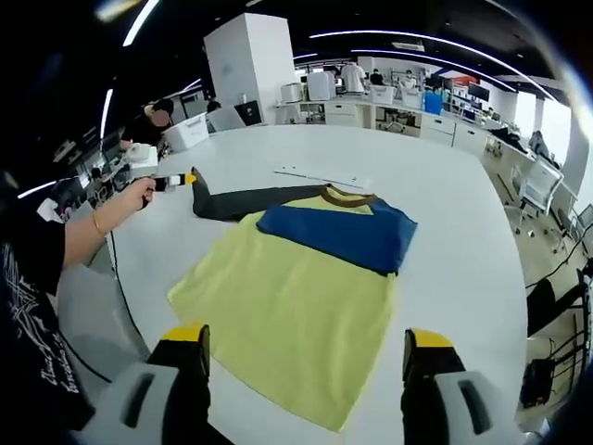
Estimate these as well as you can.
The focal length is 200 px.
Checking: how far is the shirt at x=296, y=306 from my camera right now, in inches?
10.8

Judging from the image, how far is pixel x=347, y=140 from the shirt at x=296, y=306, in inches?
28.8

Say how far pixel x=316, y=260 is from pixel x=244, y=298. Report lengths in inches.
5.4

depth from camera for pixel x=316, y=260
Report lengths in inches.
12.9

